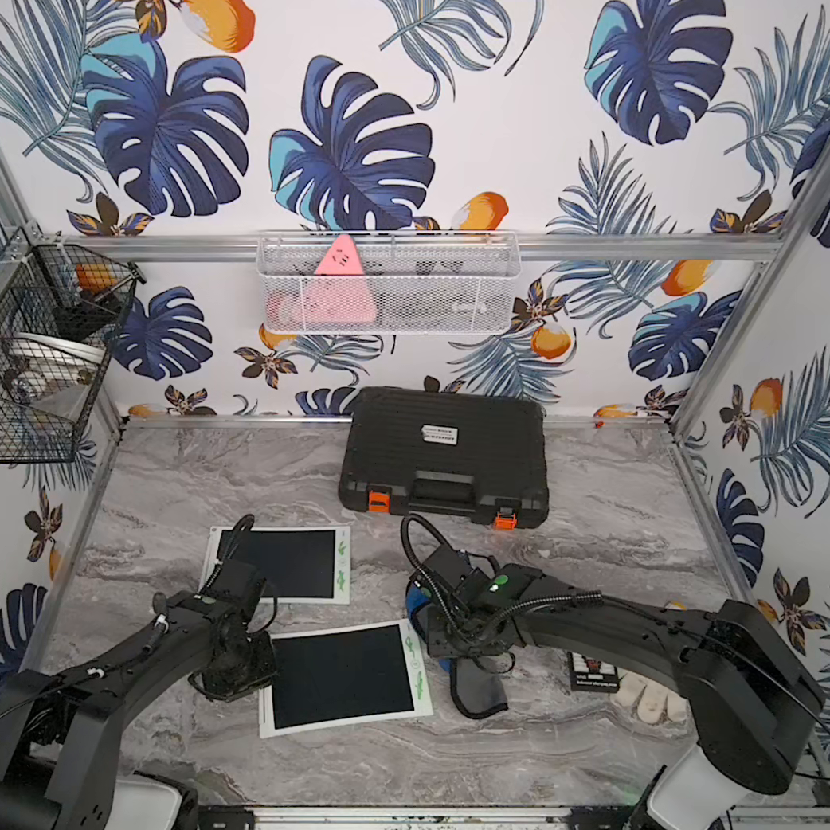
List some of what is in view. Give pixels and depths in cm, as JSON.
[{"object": "black wire basket", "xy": [22, 375], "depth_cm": 84.9}, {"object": "black plastic tool case", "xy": [427, 452], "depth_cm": 110.9}]
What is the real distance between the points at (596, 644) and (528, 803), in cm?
37.6
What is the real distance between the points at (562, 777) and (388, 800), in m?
0.242
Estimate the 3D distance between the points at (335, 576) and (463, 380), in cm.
49.0
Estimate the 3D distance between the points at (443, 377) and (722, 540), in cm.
61.5
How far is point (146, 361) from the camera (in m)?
1.174
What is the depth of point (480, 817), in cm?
78.8
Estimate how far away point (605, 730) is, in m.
0.855
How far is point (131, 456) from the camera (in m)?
1.193
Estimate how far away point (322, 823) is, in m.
0.785
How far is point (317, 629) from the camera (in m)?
0.959
